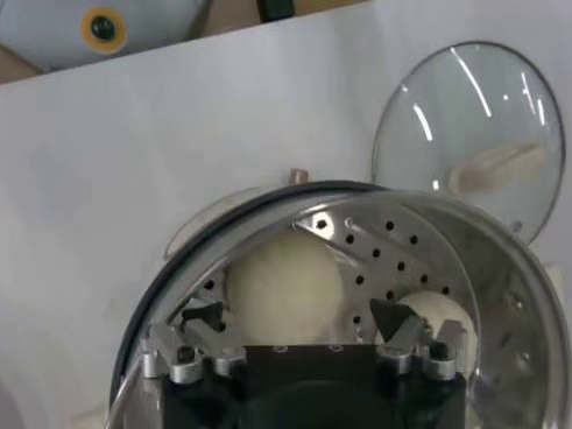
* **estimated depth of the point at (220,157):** 392mm.
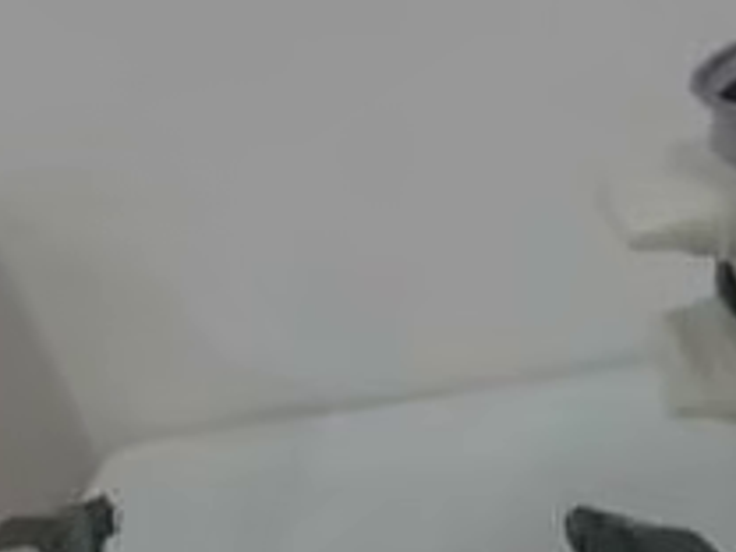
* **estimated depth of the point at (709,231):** 345mm.
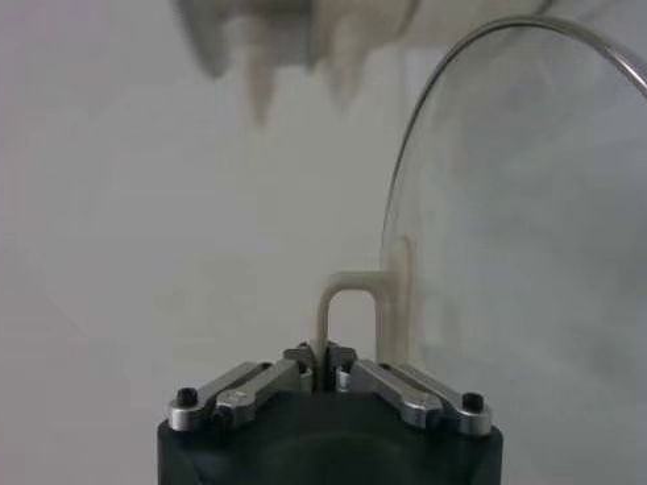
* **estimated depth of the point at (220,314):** 541mm.
